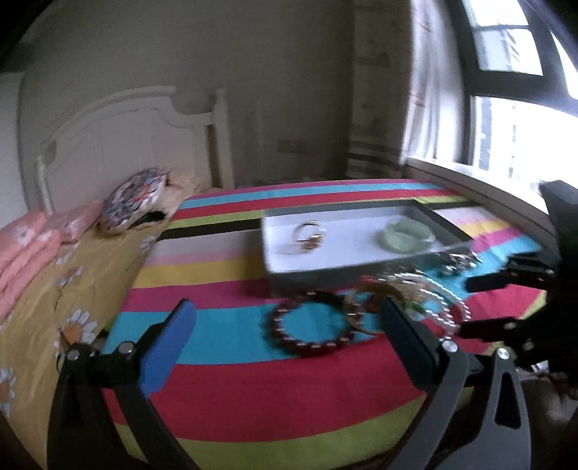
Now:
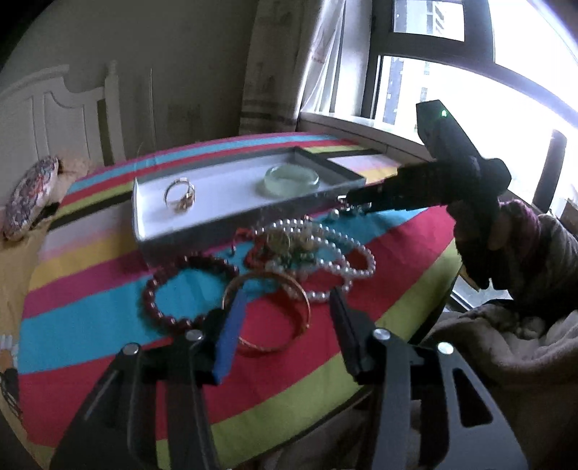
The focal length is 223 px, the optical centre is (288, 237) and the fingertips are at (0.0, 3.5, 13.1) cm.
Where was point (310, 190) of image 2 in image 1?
[426, 247]
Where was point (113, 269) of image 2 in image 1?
[237, 290]
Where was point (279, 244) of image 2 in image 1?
[398, 294]
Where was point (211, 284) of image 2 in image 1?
[332, 319]
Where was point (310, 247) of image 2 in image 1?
[419, 299]
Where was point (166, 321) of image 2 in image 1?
[293, 344]
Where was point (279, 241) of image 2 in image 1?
[395, 290]
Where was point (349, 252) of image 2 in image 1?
[451, 306]
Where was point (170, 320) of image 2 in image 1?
[297, 343]
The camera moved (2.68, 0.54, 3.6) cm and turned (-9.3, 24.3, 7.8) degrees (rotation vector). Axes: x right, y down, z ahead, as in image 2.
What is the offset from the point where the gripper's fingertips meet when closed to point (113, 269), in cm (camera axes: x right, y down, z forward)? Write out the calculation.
In image 1: (237, 290)
Lens distortion: too large to triangulate
Depth by eye ≈ 16.8 cm
Right of the camera ≈ -17.2 cm
Down from the camera ≈ 3.1 cm
Offset = (right, down, depth) - fingertips = (-17.2, 3.1, 16.8) - (0.0, 3.5, 13.1) = (-17.2, -0.4, 3.7) cm
Between the fingers? no
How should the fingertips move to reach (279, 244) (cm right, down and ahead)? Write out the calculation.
In image 1: (398, 294)
Lens distortion: too large to triangulate
Depth by eye ≈ 19.3 cm
Right of the camera = (x - centre x) × depth / focal length = (279 - 288) × 19.3 / 223 = -0.8 cm
Down from the camera = (y - centre y) × depth / focal length = (244 - 237) × 19.3 / 223 = 0.6 cm
Offset = (right, down, depth) - fingertips = (-0.8, 0.6, 19.3) - (0.0, 3.5, 13.1) = (-0.8, -2.9, 6.2) cm
Between the fingers? no
